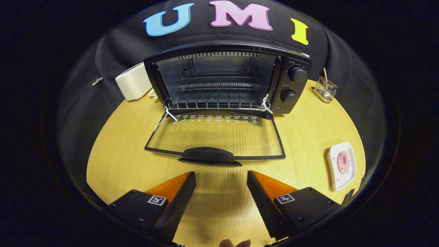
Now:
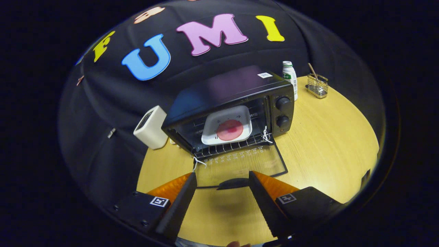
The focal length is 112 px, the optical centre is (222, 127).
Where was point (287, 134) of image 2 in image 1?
[285, 118]
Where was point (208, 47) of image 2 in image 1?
[229, 23]
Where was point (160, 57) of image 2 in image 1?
[180, 20]
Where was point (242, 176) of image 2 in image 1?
[220, 147]
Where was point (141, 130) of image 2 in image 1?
[124, 75]
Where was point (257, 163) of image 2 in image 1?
[241, 137]
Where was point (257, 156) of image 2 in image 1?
[244, 130]
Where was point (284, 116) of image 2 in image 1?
[291, 90]
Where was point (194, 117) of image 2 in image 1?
[188, 53]
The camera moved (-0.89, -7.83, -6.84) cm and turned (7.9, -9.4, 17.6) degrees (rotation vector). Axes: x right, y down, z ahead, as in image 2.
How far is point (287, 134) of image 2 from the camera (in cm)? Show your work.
Same point in image 1: (285, 118)
Lens distortion: too large to triangulate
Estimated depth ≈ 32.0 cm
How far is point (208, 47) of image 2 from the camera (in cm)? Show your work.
Same point in image 1: (229, 23)
Lens distortion: too large to triangulate
Estimated depth ≈ 48.2 cm
